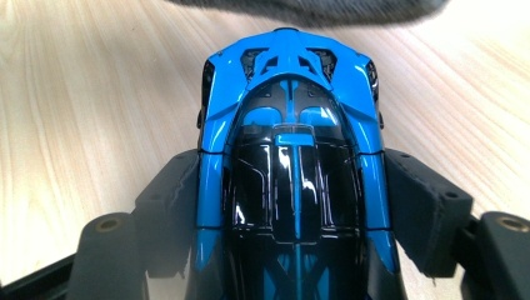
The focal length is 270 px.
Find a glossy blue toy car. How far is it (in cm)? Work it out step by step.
Location: (295, 241)
Edge pixels: (200, 163), (383, 163)
Size in pixels = 383 - 200 = 183 px
Real size ~ 5.4 cm
Depth = focal length * real size / size in pixels = 270 * 5.4 / 183 = 8.0 cm
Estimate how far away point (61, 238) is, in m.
0.16
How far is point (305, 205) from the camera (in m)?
0.07
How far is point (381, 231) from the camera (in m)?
0.07
